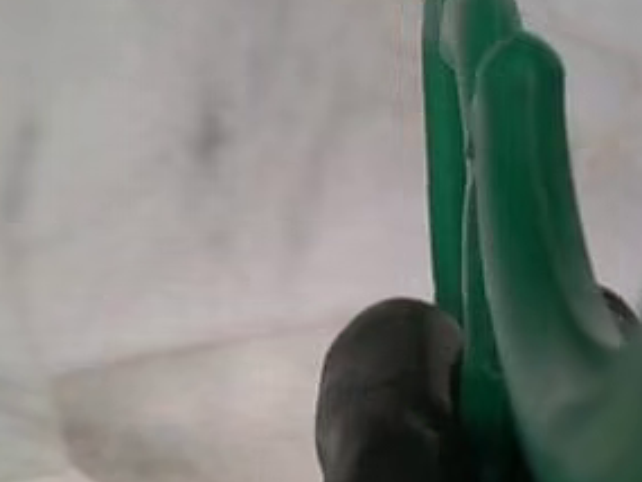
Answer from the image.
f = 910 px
Q: Depth estimate for the spot at pixel (x=503, y=179), please.
A: 8.6 cm
Q: What is the distance between the camera and the spot at pixel (x=28, y=28)?
A: 86.3 cm
Q: If I drew a straight line from the spot at pixel (x=46, y=39) to the spot at pixel (x=197, y=181), how long would it be?
A: 21.6 cm
Q: What's the distance from my viewpoint to the spot at pixel (x=480, y=154)?
A: 8.7 cm
Q: Which is nearer to the camera, would you say: the spot at pixel (x=417, y=469) or the spot at pixel (x=197, y=181)?
A: the spot at pixel (x=417, y=469)
Q: How far away does the spot at pixel (x=46, y=39) sit from the point where this was shot?
A: 85.5 cm
Q: Can you tell how far the spot at pixel (x=269, y=88) is from the camera?
A: 73.4 cm
